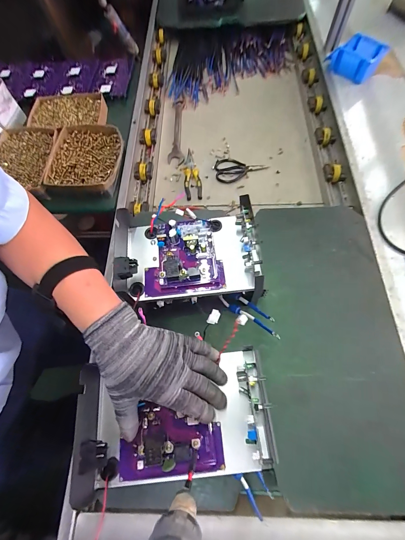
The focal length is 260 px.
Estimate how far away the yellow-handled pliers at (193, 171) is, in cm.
80.3
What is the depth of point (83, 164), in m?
0.692
